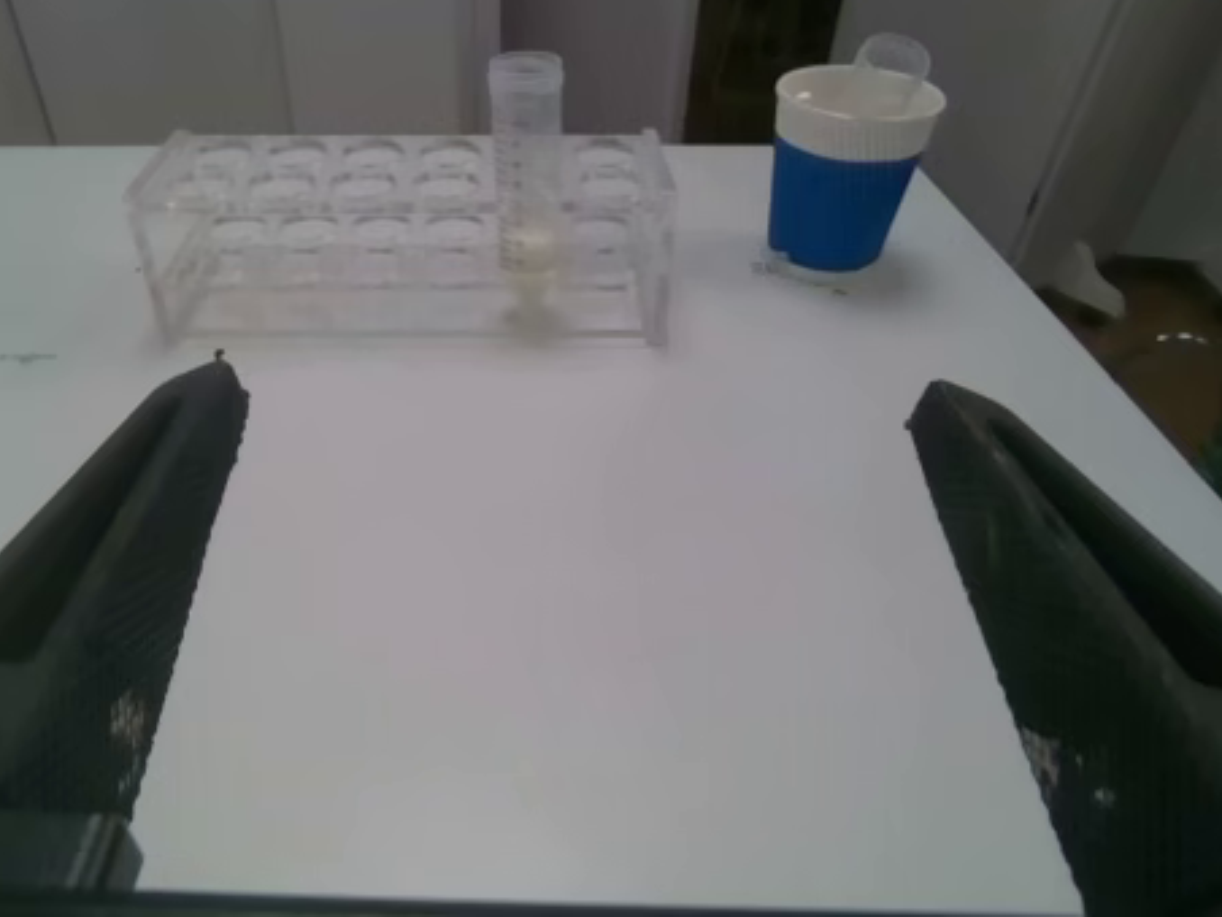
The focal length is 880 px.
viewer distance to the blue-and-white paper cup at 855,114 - 43.2 cm
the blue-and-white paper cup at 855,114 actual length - 9.9 cm
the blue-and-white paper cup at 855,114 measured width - 6.4 cm
